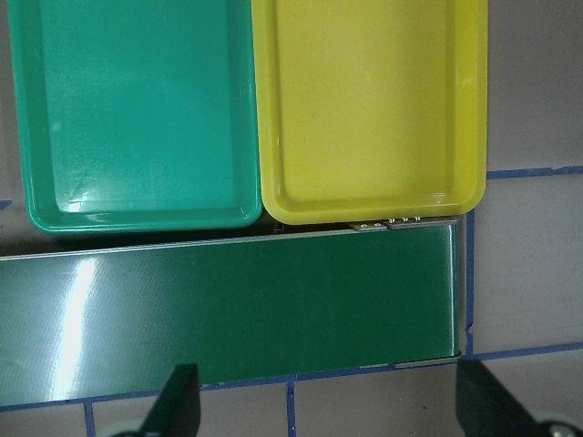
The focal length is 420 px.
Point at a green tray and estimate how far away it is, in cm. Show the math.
Position in the image: (137, 88)
Opposite edges: (18, 119), (254, 106)
Span in pixels = √((254 − 18)² + (119 − 106)²) = 236 px
Physical span ≈ 24.7 cm
Depth = focal length × physical span ÷ span in pixels = 420 × 24.7 ÷ 236 = 44.0 cm
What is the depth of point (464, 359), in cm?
55.2
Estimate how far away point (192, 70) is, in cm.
47.0
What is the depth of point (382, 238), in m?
0.446
